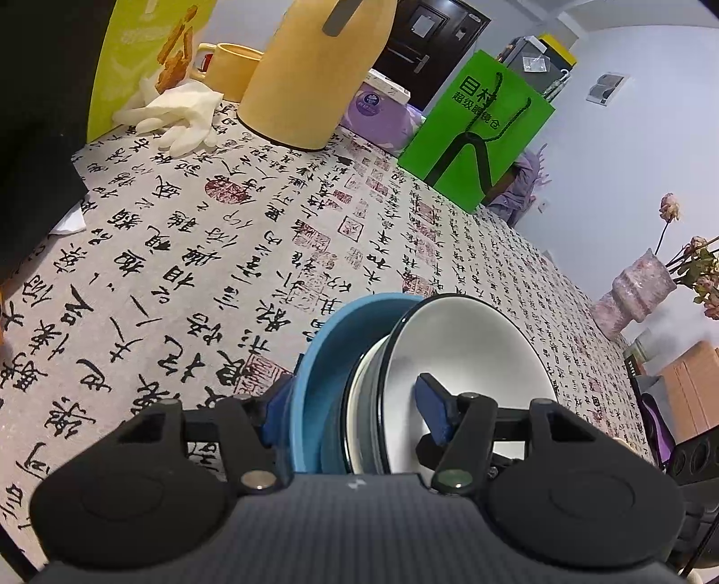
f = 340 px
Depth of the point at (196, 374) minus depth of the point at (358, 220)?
around -197 mm
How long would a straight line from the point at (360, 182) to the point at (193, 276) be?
around 297 mm
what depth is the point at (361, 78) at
around 381 mm
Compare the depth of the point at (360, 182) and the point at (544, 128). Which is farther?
the point at (544, 128)
